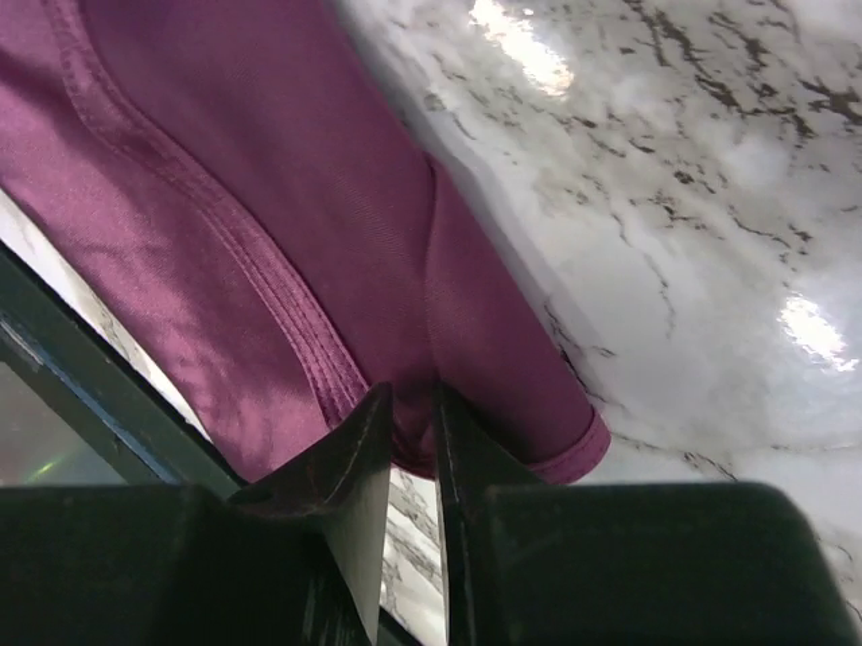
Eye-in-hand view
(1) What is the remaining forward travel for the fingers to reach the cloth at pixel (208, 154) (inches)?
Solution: Roughly 1.9 in
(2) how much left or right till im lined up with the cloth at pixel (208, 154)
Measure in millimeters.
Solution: 55 mm to the left
